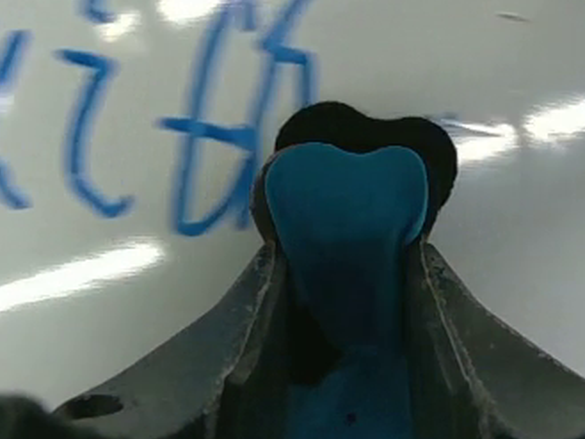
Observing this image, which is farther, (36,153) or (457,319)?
(36,153)

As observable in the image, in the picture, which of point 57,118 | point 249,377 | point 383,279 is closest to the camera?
point 249,377

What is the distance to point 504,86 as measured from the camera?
159 mm

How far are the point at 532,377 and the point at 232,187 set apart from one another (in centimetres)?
9.4

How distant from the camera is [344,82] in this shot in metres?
0.160

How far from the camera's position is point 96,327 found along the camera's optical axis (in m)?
0.169

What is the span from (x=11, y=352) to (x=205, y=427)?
115 mm

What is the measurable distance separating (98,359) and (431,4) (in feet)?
0.338

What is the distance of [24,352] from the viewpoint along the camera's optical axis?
170 millimetres

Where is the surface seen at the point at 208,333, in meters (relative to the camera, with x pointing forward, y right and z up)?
(0.101, -0.010, -0.014)

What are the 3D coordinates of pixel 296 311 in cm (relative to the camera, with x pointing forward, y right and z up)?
(14.1, 0.1, -1.7)

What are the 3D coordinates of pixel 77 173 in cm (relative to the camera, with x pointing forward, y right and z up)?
(16.4, -4.4, 1.0)

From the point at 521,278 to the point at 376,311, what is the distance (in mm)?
43

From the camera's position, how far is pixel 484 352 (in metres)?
0.090

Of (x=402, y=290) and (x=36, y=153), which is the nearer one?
(x=402, y=290)

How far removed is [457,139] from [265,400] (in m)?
0.082

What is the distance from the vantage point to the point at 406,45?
0.158 m

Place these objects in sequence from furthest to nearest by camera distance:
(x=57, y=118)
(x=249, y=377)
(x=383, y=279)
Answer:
1. (x=57, y=118)
2. (x=383, y=279)
3. (x=249, y=377)

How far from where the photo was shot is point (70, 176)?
6.45 inches

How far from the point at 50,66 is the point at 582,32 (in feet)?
0.365

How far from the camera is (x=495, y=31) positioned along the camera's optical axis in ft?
0.516

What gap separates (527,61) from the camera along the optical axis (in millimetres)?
158
